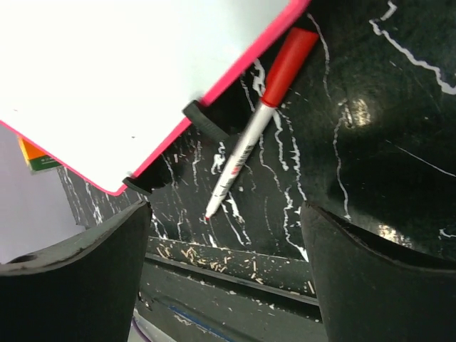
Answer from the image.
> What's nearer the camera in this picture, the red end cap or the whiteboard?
the red end cap
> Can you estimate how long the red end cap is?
approximately 4.3 cm
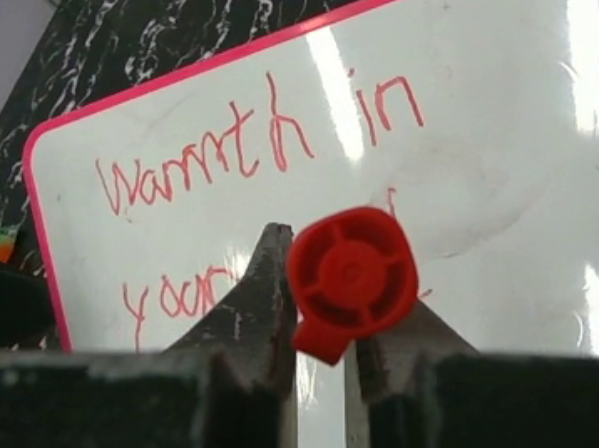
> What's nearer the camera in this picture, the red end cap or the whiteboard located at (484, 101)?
the red end cap
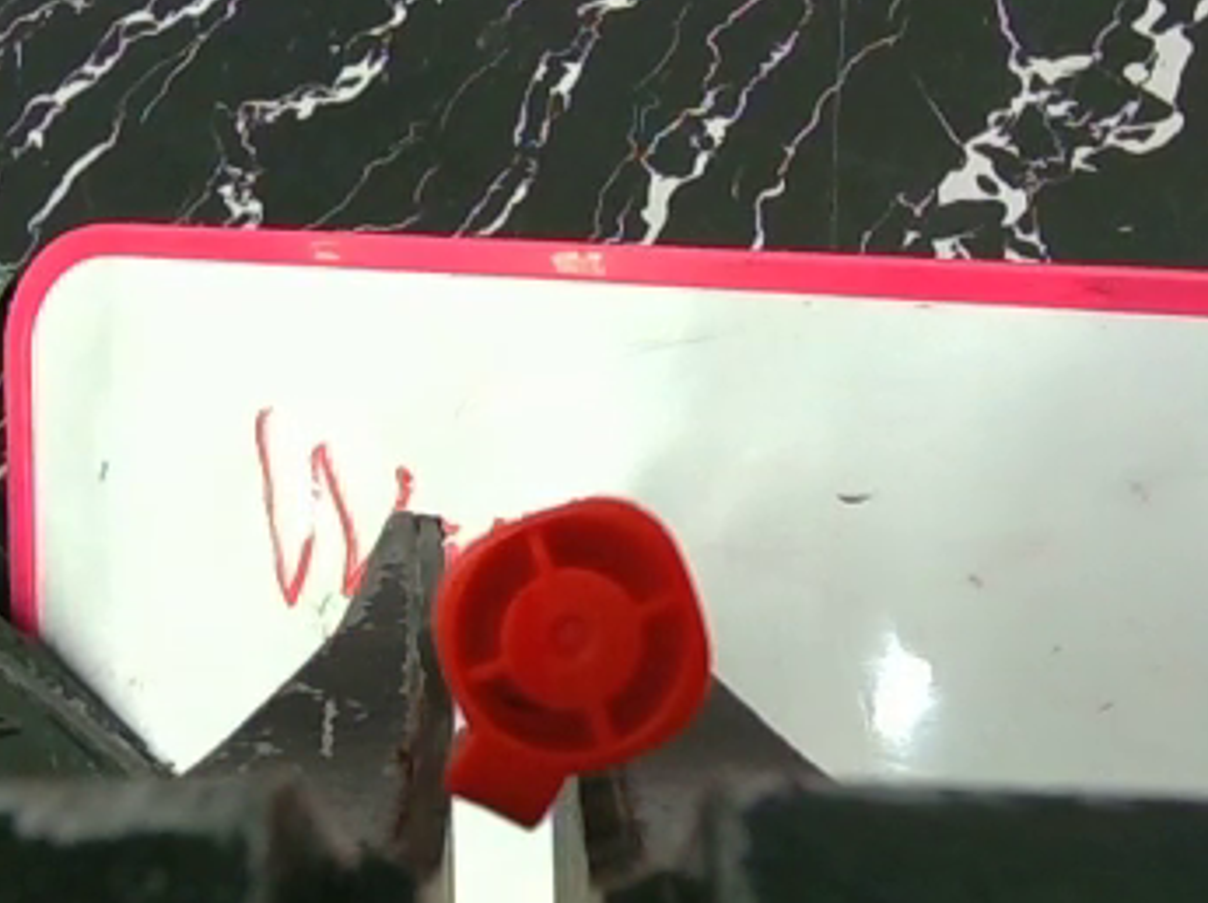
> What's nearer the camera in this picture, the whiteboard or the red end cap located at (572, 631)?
the red end cap
